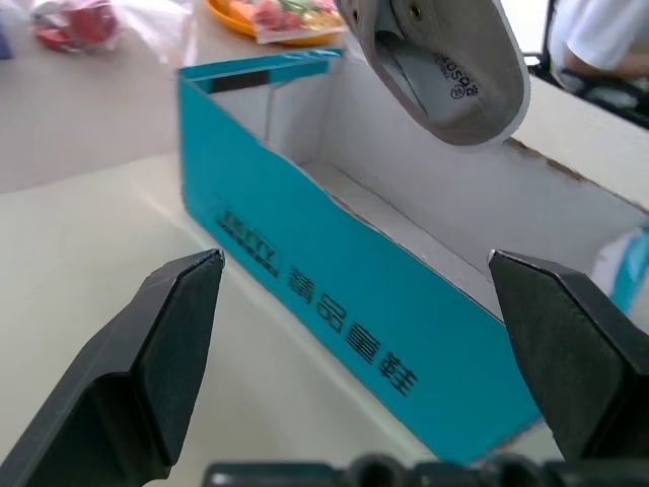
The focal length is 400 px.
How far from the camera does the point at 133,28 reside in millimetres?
354

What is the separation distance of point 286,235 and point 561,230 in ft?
0.522

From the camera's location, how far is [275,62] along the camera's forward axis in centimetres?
25.7

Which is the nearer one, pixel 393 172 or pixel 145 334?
pixel 145 334

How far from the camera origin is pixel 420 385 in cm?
17.3

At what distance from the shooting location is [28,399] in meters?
0.164

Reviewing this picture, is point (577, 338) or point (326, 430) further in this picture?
point (326, 430)

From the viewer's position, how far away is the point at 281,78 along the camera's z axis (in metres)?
0.264

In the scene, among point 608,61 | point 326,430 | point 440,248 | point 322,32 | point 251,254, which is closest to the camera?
point 326,430

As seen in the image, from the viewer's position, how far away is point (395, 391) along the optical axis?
0.188m

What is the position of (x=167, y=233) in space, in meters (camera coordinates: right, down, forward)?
(-0.097, -0.008, 0.250)

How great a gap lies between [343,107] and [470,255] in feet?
0.471

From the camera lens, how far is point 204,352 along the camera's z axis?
3.46 inches

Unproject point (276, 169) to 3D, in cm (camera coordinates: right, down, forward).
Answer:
(-2.1, -3.5, 18.1)

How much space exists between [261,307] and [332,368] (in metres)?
0.052

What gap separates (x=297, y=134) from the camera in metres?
0.305

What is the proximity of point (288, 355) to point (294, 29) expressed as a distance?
1.450ft

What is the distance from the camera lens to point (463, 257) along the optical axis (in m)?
0.284

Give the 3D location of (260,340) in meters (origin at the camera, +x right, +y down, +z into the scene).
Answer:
(-0.033, 0.049, 0.209)

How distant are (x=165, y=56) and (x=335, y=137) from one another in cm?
19.2

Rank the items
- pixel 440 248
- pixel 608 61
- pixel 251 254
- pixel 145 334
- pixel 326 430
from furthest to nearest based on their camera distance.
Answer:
pixel 608 61, pixel 440 248, pixel 251 254, pixel 326 430, pixel 145 334

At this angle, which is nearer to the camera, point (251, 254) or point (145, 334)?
point (145, 334)

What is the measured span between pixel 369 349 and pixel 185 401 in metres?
0.125
